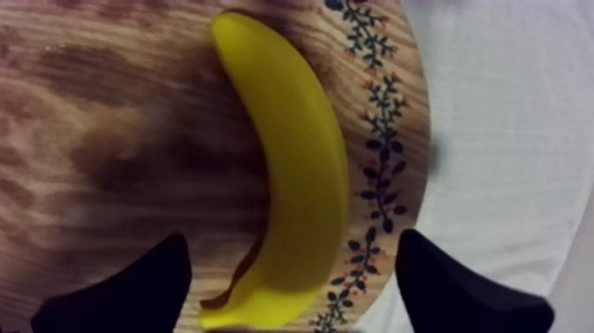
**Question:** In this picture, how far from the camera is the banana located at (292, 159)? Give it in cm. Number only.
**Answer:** 12

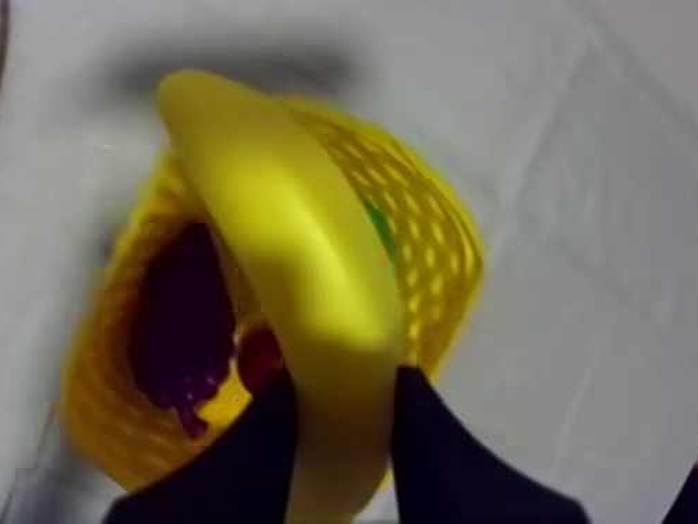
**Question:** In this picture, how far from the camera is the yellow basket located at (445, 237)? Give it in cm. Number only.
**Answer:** 30

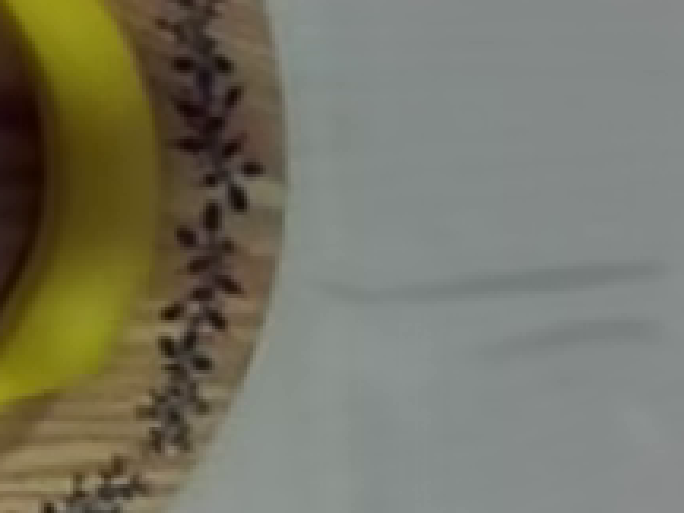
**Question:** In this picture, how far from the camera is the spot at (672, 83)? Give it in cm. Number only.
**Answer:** 46

